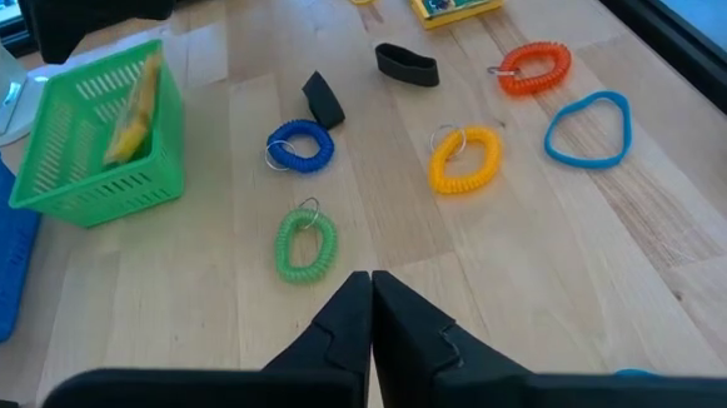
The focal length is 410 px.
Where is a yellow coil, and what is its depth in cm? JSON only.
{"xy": [447, 185], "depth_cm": 26.4}
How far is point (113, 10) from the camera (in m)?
0.19
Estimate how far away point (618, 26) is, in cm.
31.4
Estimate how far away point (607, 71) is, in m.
0.29
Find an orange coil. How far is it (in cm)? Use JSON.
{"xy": [528, 85], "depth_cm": 29.4}
